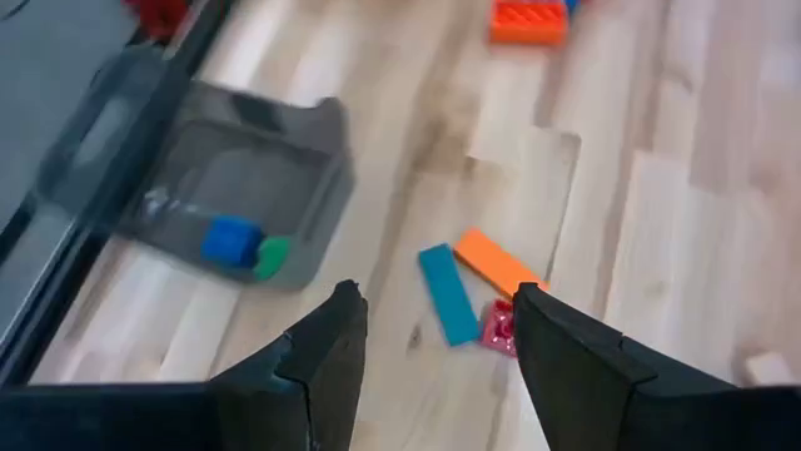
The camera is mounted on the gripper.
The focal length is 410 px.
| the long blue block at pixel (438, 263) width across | 2.4 centimetres. |
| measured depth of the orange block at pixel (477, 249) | 30.4 centimetres. |
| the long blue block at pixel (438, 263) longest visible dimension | 7.1 centimetres. |
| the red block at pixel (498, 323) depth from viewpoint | 29.1 centimetres. |
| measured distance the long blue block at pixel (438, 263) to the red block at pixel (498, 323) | 6.1 centimetres. |
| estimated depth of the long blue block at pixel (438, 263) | 30.4 centimetres. |
